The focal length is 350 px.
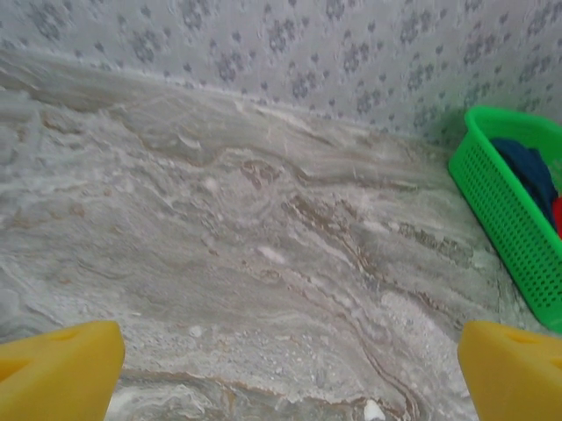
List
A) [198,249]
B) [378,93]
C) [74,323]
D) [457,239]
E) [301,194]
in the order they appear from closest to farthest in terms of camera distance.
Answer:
[74,323]
[198,249]
[301,194]
[457,239]
[378,93]

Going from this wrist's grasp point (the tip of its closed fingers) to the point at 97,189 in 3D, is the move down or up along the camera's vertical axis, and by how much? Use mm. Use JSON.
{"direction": "up", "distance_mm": 57}

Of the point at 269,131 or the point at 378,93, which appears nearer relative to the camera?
the point at 269,131

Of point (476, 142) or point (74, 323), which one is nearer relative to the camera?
point (74, 323)

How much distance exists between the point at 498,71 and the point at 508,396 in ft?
2.005

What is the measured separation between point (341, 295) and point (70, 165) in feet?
1.051

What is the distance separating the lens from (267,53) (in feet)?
1.603

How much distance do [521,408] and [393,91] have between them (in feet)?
1.826

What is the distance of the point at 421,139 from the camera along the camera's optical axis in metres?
0.624

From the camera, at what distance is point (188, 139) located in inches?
17.17

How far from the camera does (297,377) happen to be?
0.312 metres

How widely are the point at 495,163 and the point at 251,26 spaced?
1.245 ft

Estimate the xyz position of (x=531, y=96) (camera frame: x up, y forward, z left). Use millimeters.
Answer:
(199, 589, -426)

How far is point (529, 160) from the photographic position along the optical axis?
539 mm

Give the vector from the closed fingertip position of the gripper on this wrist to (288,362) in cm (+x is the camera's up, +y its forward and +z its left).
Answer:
(-10.5, 22.4, -0.2)

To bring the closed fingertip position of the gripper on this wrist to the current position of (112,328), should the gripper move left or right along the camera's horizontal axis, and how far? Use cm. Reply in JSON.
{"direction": "left", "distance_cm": 4.7}

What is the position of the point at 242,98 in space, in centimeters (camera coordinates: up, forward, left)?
(17.0, 51.9, 6.4)

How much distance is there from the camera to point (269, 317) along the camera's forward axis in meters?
0.336

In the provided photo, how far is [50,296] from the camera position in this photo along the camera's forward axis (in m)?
0.284

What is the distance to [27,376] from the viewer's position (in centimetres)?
6.4

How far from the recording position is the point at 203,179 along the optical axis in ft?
1.336

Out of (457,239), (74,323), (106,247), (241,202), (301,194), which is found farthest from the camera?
(457,239)

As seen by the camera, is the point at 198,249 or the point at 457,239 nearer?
the point at 198,249

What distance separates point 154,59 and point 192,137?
0.141m

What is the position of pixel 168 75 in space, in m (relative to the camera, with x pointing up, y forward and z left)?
(0.197, 0.498, 0.170)

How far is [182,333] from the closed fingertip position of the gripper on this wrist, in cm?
23.9

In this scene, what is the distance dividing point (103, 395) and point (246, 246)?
288 millimetres
